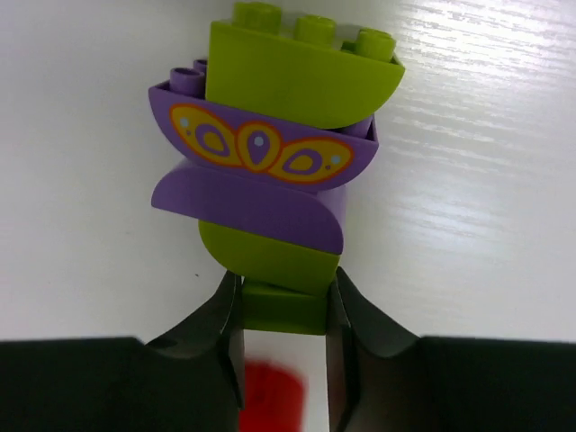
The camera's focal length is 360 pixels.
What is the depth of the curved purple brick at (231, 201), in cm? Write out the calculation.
True size: about 5.8 cm
Edge pixels: (155, 188), (343, 220)
Apparent size = sqrt((343 - 155)^2 + (220 - 188)^2) = 191 px
Distance = focal length * true size / apparent size = 360 * 5.8 / 191 = 10.9 cm
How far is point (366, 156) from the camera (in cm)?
9.4
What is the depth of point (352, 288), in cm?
11.1
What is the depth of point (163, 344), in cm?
7.1
